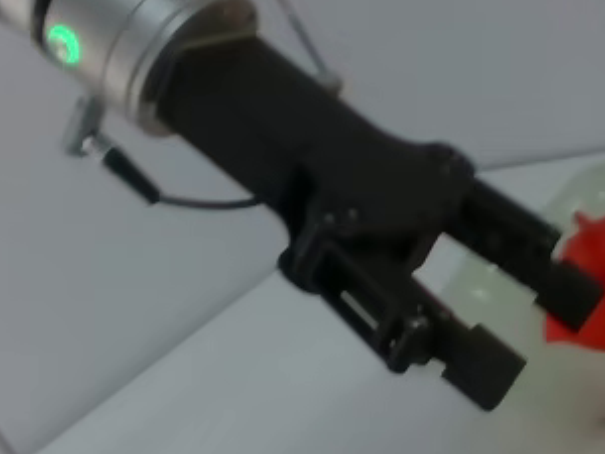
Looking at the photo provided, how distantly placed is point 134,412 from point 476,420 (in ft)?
1.318

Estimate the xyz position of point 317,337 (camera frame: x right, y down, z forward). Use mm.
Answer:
(10, 78, 858)

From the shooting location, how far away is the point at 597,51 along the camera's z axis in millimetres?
819

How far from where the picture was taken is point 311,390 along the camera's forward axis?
0.771 metres

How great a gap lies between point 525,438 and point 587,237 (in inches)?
3.97

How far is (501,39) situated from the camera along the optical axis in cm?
89.4

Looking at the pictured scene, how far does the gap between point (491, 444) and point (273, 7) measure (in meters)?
0.620

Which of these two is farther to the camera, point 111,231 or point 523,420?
point 111,231

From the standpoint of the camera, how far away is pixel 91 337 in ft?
3.414

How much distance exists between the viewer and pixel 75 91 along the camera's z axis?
1.033m

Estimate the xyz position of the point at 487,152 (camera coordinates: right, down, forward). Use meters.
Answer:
(0.150, -0.061, 0.989)

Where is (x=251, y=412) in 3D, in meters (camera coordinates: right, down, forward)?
(-0.033, 0.121, 0.798)

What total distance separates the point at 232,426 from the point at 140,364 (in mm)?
286

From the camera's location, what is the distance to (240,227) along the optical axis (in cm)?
109.5

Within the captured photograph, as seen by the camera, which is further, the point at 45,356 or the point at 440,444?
the point at 45,356

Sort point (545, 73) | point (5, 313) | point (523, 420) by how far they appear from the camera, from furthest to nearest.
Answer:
point (5, 313) → point (545, 73) → point (523, 420)

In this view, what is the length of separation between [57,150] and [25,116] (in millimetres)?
37

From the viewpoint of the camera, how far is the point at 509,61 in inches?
35.48

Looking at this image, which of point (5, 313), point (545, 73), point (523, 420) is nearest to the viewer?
point (523, 420)

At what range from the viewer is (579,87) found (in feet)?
2.803

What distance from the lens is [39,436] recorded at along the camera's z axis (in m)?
1.022

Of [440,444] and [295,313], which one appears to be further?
[295,313]

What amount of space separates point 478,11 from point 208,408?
13.69 inches
